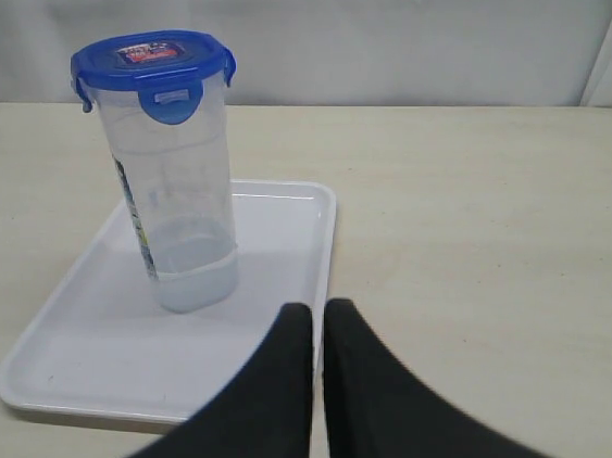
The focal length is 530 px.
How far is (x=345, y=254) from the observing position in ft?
1.439

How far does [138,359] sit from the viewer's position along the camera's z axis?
1.153ft

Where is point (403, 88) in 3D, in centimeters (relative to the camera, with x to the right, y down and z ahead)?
(12.2, -17.6, 66.9)

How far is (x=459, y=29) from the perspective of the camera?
617 mm

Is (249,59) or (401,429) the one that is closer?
(401,429)

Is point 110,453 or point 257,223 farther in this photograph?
point 257,223

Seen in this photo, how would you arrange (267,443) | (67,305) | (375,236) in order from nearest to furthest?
(267,443) → (67,305) → (375,236)

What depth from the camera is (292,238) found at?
1.501 ft

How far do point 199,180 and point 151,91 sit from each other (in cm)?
7.0

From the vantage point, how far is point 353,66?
2.166 feet

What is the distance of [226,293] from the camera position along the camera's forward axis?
400 millimetres

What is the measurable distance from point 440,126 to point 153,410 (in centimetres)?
46.7

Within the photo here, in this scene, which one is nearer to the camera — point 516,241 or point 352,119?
point 516,241

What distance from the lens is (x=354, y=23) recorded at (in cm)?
63.0

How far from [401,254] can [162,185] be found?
0.210 metres

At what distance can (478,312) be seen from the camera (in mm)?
387

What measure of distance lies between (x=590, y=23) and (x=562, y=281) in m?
0.346

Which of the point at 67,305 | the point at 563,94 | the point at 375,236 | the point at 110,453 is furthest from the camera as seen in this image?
the point at 563,94

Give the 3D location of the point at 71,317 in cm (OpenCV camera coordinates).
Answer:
(-16.7, 6.3, 38.2)

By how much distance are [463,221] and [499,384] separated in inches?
6.92

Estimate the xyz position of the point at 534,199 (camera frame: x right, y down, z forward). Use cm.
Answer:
(21.3, -2.8, 50.7)

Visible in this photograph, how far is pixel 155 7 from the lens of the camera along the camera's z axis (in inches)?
25.22
